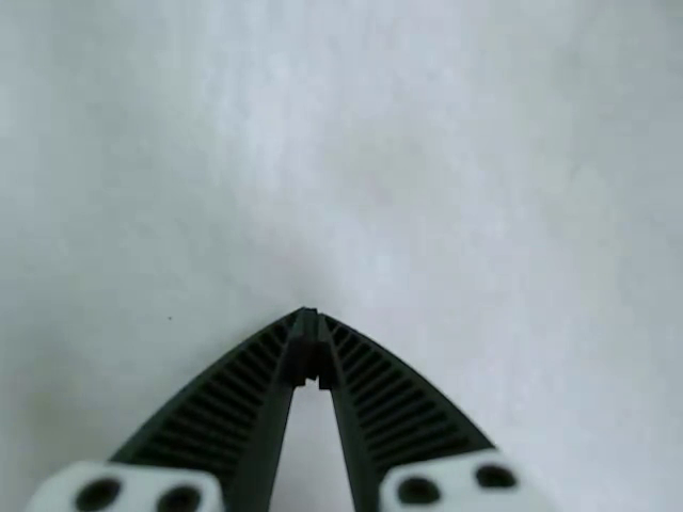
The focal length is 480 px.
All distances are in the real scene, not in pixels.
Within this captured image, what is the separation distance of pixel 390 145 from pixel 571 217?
0.05 m

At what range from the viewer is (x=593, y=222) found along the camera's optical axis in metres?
0.12

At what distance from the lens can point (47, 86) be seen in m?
0.14

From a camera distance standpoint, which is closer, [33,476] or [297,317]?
[297,317]

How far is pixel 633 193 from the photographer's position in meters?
0.12

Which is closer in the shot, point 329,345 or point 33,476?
point 329,345

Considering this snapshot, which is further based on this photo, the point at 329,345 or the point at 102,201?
the point at 102,201

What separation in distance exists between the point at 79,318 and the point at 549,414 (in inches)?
5.36

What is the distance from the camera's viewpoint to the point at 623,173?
0.400ft

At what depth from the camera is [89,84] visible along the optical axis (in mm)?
136

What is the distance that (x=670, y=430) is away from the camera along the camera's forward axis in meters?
0.13

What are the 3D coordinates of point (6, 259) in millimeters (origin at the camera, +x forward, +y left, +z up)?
(144, 100, -1)

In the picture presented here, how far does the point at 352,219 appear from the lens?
13.1cm

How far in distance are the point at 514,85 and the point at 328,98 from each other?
0.157ft

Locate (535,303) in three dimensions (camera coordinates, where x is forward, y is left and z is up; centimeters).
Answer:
(12.8, -5.1, -1.3)

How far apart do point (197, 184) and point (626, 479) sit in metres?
0.14

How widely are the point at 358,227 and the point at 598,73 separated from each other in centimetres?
7.1

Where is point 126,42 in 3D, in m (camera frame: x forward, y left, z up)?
(0.133, 0.059, 0.059)

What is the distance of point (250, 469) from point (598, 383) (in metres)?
0.09

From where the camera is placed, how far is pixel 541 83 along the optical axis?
12.2cm

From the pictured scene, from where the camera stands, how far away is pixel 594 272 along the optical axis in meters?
0.12
